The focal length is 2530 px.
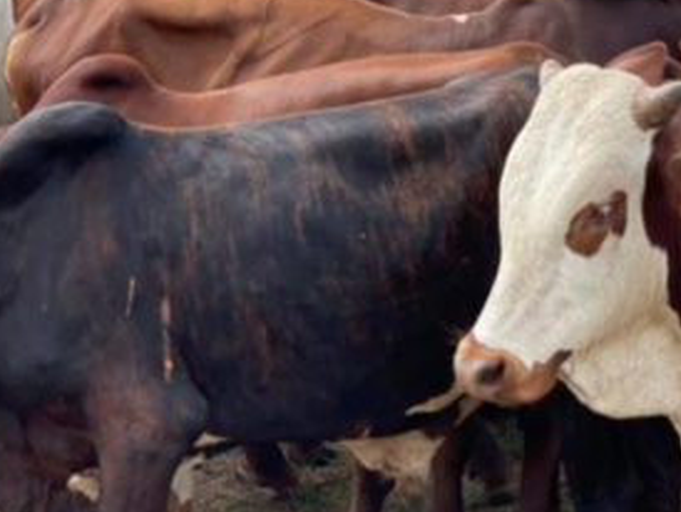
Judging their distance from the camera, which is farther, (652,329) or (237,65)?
(237,65)

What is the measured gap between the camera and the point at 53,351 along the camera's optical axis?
182 inches

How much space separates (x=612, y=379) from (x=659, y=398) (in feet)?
0.39

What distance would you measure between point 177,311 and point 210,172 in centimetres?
28

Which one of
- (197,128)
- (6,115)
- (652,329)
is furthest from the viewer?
(6,115)

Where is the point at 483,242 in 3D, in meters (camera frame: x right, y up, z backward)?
(0.27, 0.03, -4.81)

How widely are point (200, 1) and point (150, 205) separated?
1.69 m

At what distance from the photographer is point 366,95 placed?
525 cm

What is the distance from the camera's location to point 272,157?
478 centimetres

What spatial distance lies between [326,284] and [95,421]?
493 millimetres

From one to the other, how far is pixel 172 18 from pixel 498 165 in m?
1.72

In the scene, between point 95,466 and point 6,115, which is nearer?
point 95,466

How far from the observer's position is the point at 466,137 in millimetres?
4806

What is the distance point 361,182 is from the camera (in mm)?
4760

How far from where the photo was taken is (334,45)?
604cm

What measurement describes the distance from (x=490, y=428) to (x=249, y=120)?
1541mm

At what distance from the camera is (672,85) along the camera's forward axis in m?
4.25

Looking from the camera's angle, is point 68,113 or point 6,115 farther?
point 6,115

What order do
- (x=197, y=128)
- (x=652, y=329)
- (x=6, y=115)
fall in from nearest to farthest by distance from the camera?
(x=652, y=329) < (x=197, y=128) < (x=6, y=115)

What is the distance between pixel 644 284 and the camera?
440 cm

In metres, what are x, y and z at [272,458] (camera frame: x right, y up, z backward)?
(-0.17, -0.51, -6.45)

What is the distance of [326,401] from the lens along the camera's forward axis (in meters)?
4.78

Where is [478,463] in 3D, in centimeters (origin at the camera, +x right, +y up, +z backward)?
(36, -54, -654)
